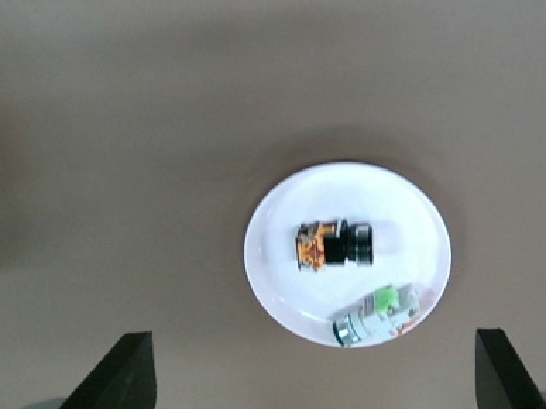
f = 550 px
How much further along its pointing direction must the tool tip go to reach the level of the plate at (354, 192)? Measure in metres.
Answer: 0.315 m.
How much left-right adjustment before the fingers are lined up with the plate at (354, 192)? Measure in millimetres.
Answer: Right 18 mm.
